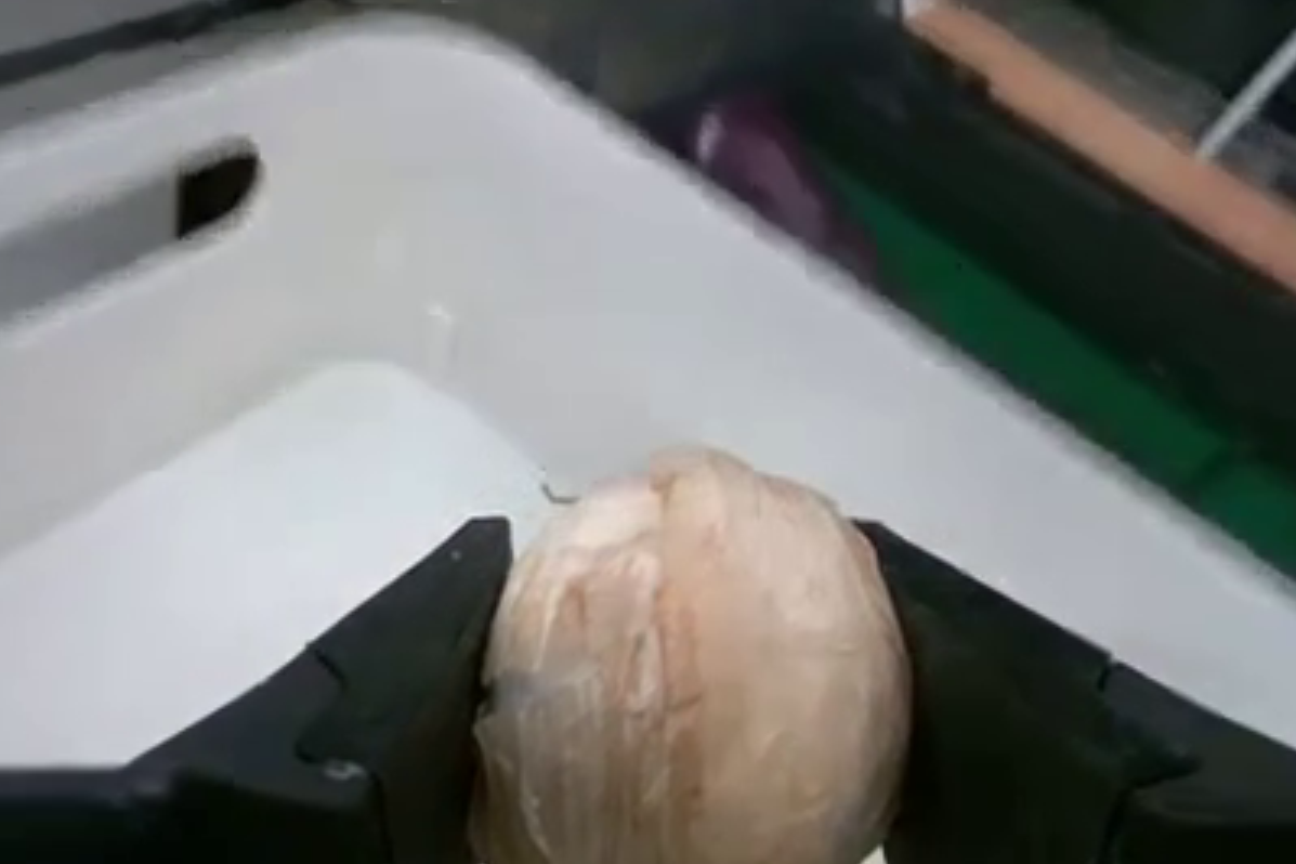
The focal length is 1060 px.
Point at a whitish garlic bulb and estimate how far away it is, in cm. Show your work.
Position in the image: (699, 683)
Edges: (488, 708), (911, 708)
Span in pixels = 911 - 488 = 423 px
Actual span: about 3.3 cm
Distance from the camera = focal length * actual span / span in pixels = 1060 * 3.3 / 423 = 8.3 cm
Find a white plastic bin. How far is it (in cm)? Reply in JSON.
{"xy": [50, 511], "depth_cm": 18.8}
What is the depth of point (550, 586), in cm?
8.6
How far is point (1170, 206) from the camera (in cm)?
39.2
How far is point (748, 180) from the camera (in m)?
0.255
